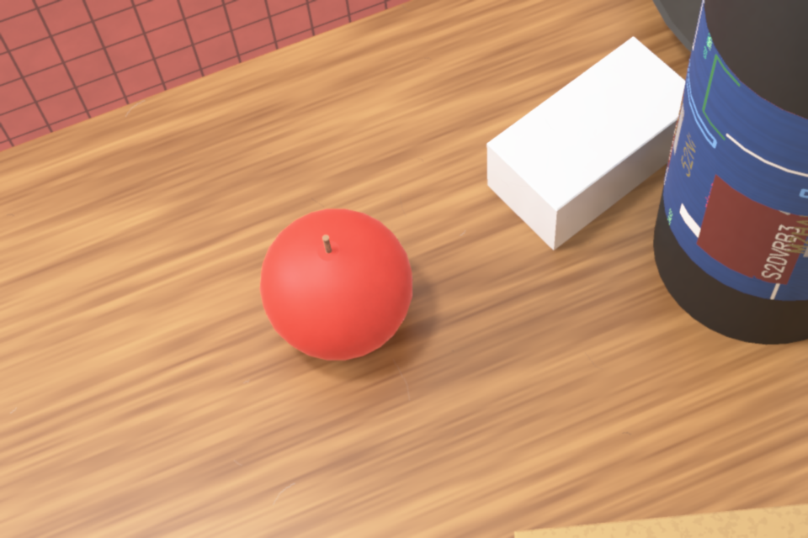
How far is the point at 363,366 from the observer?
1.756ft

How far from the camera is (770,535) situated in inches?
18.49

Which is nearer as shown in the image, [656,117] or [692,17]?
[656,117]

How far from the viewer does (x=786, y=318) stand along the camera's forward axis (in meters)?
0.507

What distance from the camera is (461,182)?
22.54 inches

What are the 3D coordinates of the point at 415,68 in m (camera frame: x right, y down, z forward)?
(0.005, -0.091, 0.602)

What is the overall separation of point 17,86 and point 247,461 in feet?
1.891

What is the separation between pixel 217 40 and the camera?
104.9 centimetres

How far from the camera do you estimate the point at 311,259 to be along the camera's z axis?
0.497 m

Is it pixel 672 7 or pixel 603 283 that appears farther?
pixel 672 7

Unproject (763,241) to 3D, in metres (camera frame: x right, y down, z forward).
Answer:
(0.125, -0.009, 0.460)

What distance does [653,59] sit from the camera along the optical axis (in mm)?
555

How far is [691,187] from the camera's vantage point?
0.472 metres

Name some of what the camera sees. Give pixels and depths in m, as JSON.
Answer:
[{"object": "block", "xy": [587, 143], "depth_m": 0.538}]

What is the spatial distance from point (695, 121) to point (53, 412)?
27.6cm

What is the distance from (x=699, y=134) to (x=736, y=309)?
0.092 meters

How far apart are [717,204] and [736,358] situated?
9.1cm

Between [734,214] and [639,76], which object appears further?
[639,76]
